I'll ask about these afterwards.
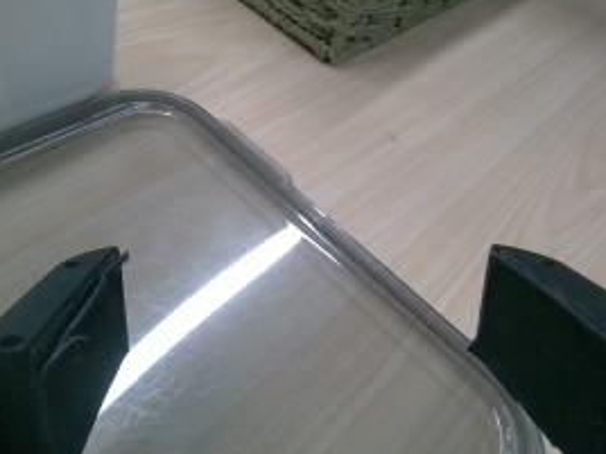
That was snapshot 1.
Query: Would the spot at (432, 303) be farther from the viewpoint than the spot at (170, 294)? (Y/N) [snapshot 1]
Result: Y
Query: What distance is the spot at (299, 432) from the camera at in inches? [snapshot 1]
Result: 5.6 in
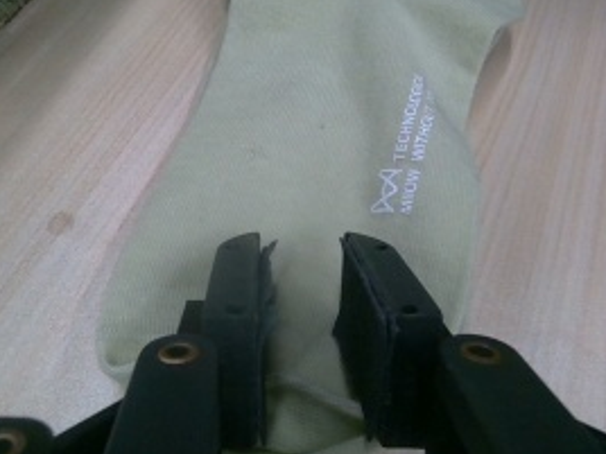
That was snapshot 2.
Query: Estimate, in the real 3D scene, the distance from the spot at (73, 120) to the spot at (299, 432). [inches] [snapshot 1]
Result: 5.6 in
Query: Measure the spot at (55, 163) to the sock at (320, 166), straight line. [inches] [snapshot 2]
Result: 2.7 in
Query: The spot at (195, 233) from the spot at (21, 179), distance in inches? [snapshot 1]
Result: 2.5 in
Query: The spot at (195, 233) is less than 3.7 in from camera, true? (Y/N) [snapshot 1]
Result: N
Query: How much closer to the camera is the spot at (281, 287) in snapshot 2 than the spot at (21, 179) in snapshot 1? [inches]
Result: 2.7 in
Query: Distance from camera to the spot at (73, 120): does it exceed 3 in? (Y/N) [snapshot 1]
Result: Y
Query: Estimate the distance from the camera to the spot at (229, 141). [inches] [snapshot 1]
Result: 8.0 in
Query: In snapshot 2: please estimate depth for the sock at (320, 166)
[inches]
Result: 4.4 in
